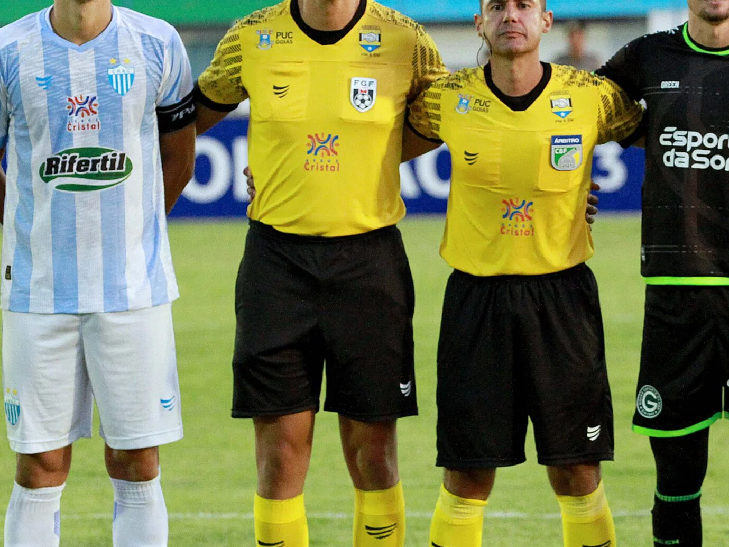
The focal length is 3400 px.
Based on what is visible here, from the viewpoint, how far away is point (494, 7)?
953 cm

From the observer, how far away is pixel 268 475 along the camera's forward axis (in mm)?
9890

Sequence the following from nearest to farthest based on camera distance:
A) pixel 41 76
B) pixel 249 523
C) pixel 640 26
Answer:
pixel 41 76, pixel 249 523, pixel 640 26

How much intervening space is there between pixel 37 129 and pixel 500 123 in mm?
1315

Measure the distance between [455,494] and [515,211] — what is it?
859 millimetres

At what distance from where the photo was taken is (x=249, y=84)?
9903 millimetres

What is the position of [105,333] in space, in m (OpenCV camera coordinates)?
(-0.73, 0.17, 9.56)

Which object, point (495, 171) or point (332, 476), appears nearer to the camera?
point (495, 171)

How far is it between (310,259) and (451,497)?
2.73 feet

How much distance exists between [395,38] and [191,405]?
10851mm

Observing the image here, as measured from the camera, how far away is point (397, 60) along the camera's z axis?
991cm

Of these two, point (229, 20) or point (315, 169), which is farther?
point (229, 20)

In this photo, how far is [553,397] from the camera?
9.64 metres

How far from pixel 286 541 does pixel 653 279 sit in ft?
4.29

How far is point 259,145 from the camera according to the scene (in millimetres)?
9871

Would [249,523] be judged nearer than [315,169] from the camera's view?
No

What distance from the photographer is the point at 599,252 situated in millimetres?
31832

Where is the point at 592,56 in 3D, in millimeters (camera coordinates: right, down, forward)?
(3094, -2947, 46181)

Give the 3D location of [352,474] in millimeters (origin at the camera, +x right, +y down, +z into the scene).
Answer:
(-35, 597, 10100)

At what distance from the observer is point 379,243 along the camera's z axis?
9.80 metres

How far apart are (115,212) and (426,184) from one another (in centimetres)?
2748

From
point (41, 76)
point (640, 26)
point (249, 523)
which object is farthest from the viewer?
point (640, 26)

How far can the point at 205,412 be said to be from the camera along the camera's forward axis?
20.3 metres
